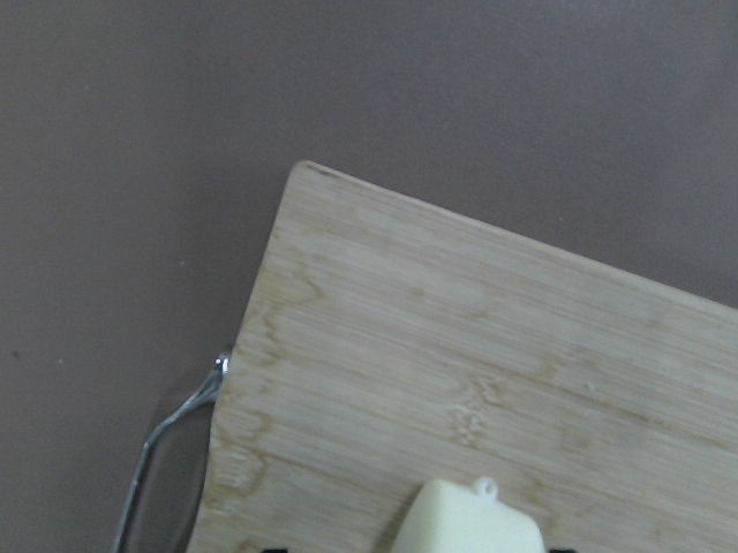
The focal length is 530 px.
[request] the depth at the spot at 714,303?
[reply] 155mm.
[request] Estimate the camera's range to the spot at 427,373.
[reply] 154mm.
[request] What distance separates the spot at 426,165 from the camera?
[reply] 166mm.
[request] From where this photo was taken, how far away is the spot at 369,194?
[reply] 150mm.
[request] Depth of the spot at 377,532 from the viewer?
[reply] 158mm.
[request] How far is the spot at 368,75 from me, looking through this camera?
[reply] 164mm.
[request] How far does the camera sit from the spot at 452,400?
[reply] 154mm.
